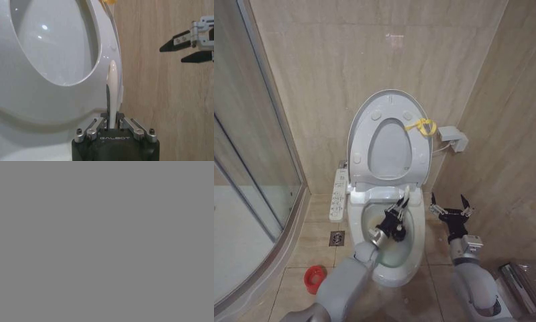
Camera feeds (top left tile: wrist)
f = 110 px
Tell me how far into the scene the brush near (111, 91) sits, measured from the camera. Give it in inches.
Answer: 6.7 in.
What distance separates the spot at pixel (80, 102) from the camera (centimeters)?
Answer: 27.4 cm.
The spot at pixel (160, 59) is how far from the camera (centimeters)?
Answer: 56.9 cm.
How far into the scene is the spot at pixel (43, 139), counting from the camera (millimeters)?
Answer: 252 mm.
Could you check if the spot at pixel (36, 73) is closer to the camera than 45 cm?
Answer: Yes.
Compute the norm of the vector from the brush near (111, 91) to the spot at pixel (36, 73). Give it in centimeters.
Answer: 14.7 cm.
